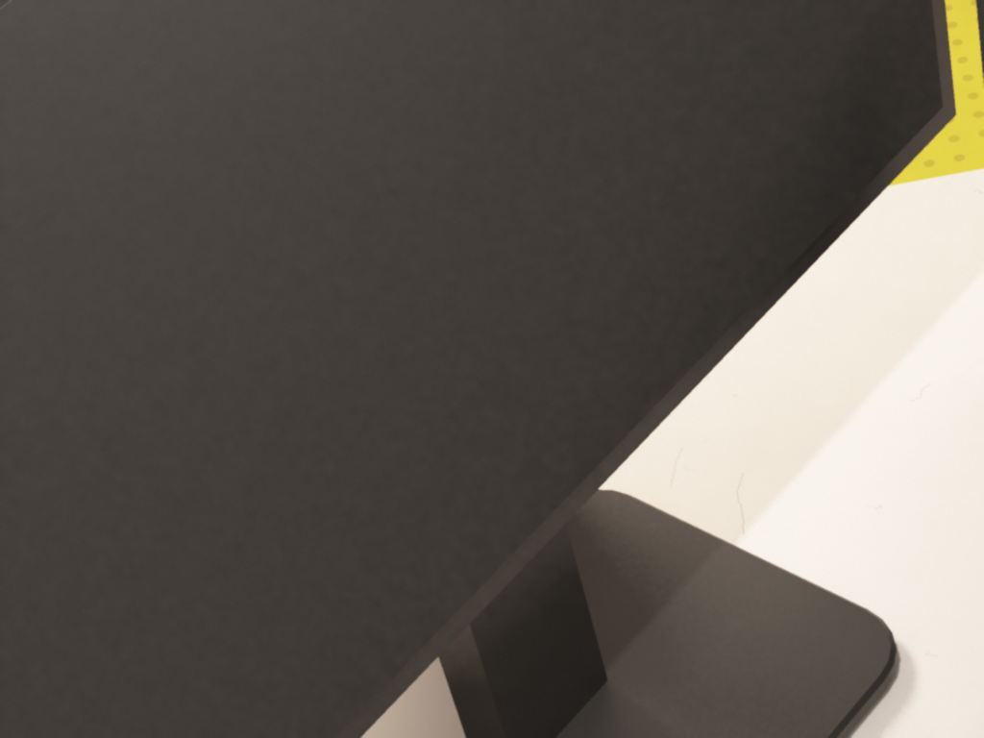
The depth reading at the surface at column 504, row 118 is 83.4 cm.
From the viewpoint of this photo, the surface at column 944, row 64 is 103.9 cm away.
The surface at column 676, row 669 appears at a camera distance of 102.5 cm.
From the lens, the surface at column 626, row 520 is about 108.5 cm away.
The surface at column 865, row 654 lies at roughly 101.1 cm from the camera.
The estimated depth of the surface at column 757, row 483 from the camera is 109.8 cm.
